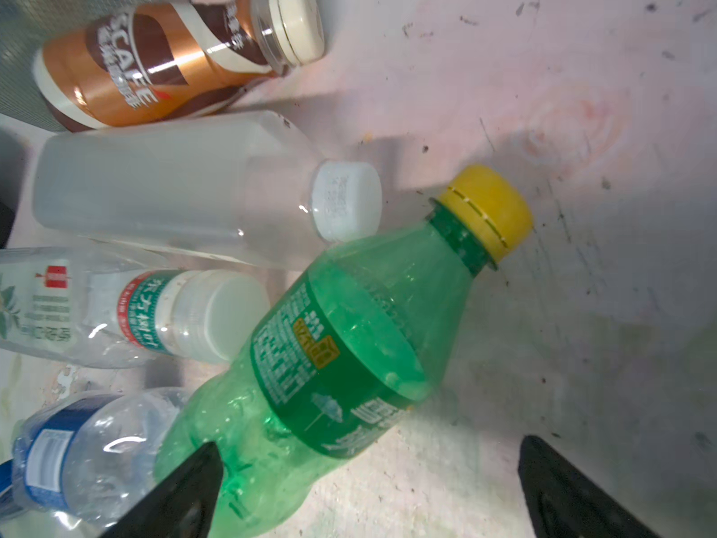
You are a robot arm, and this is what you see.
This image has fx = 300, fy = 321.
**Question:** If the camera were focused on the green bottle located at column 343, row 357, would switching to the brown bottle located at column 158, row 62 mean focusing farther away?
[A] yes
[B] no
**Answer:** [A]

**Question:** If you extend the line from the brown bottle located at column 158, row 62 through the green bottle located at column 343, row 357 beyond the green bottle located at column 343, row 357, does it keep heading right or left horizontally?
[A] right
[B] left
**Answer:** [A]

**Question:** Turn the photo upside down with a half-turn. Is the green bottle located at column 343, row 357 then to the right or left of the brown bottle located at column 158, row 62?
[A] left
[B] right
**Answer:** [A]

